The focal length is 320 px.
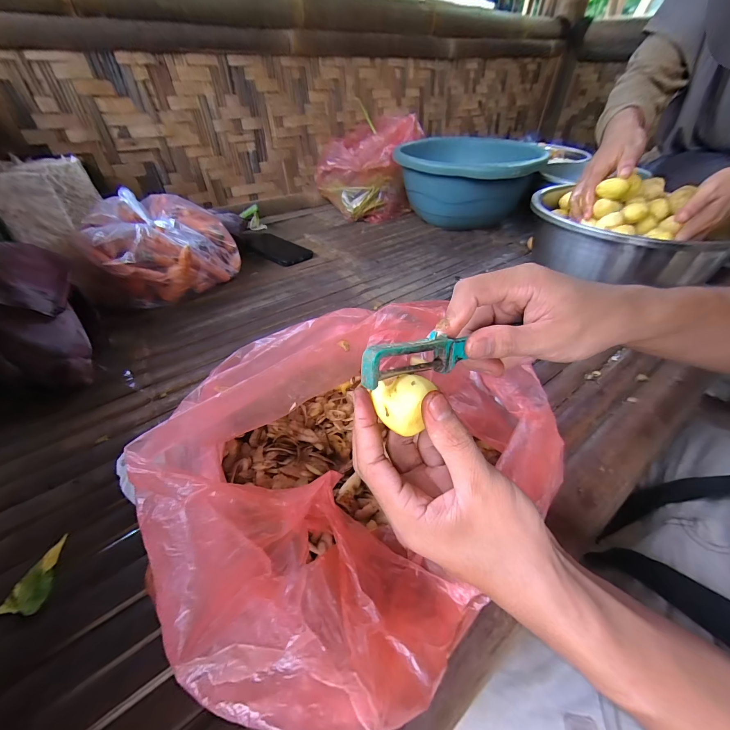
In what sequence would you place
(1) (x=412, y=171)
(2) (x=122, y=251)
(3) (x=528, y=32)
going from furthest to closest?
(3) (x=528, y=32) > (1) (x=412, y=171) > (2) (x=122, y=251)

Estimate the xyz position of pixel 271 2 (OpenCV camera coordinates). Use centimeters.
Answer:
(-18.8, -73.2, 63.6)

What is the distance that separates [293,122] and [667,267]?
0.817 meters

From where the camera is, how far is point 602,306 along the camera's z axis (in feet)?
0.650

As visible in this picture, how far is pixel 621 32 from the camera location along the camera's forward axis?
1.111m

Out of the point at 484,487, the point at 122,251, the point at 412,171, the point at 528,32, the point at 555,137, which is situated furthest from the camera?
the point at 555,137

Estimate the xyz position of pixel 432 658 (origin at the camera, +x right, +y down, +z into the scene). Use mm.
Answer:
(36, 157, 169)

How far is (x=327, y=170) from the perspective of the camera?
2.672ft

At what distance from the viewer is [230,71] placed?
25.84 inches

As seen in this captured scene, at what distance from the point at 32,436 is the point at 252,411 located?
339mm

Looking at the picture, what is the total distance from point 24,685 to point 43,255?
1.545 feet

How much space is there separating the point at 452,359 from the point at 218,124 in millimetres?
806

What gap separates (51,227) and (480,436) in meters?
0.681

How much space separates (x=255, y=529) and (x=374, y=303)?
437mm

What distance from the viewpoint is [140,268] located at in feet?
1.561

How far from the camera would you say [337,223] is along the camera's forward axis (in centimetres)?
82.6

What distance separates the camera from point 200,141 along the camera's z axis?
0.679m

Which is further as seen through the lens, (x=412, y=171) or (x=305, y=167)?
(x=305, y=167)

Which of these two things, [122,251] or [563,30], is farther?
[563,30]

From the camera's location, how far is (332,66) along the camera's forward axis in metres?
0.753

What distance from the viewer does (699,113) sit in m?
0.621

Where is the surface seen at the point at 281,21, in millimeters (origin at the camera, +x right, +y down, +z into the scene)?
(-178, -728, 669)

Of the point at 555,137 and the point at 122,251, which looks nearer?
the point at 122,251
